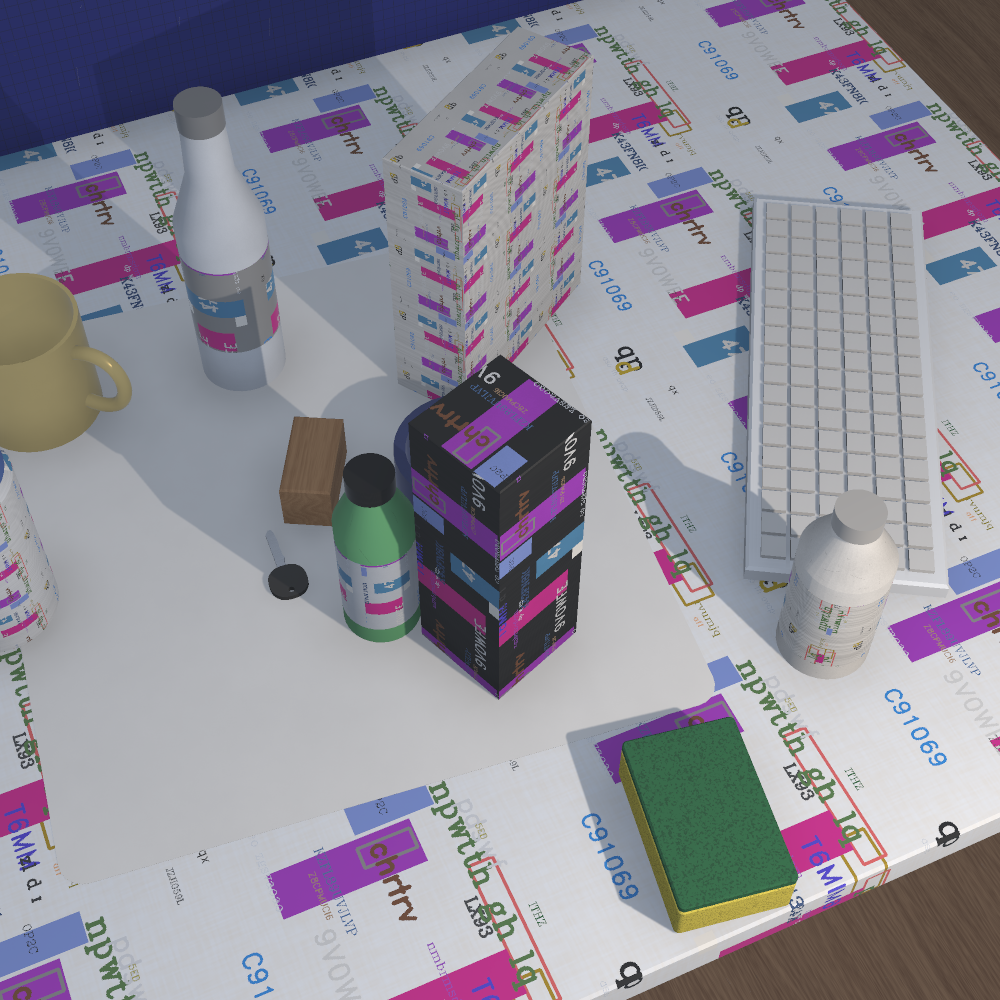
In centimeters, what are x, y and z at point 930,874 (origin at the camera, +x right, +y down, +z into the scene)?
(50.4, 43.9, 186.0)

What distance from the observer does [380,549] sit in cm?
92.7

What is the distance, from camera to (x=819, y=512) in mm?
1049

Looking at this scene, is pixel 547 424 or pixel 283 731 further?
pixel 283 731

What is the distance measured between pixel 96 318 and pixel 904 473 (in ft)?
1.95

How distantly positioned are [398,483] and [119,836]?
0.28 metres

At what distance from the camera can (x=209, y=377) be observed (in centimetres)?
113.7

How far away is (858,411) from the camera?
1.10m

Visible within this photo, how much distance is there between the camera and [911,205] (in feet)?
4.12

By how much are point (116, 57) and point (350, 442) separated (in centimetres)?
40.6

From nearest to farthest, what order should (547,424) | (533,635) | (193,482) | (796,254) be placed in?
(547,424) → (533,635) → (193,482) → (796,254)

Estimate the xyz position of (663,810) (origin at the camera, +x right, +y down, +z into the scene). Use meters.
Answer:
(0.092, 0.175, 0.894)

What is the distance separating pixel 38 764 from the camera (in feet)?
3.12

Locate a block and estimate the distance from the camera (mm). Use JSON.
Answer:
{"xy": [313, 471], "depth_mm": 1041}

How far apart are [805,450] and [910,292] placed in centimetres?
17.9

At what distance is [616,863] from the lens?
91.3 cm

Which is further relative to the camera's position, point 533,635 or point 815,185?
point 815,185

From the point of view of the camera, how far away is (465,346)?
1.06 meters
